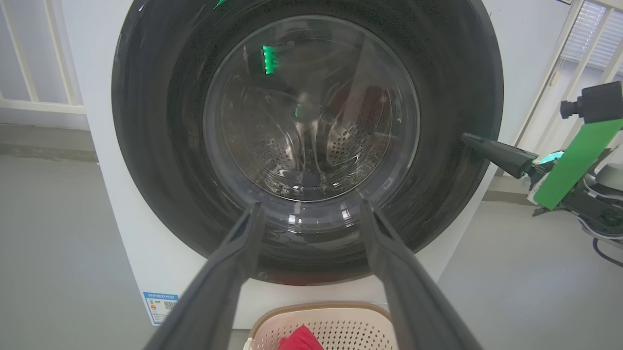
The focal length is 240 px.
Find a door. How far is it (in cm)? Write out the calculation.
Position in the image: (155, 146)
Opposite edges: (119, 142), (462, 142)
Size in pixels = 462 - 119 = 343 px
True size: about 44.2 cm
Distance = focal length * true size / size in pixels = 240 * 44.2 / 343 = 30.9 cm
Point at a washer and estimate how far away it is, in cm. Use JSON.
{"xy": [144, 240], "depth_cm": 40.0}
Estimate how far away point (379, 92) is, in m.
0.327
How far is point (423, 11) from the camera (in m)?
0.243
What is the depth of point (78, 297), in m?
0.574
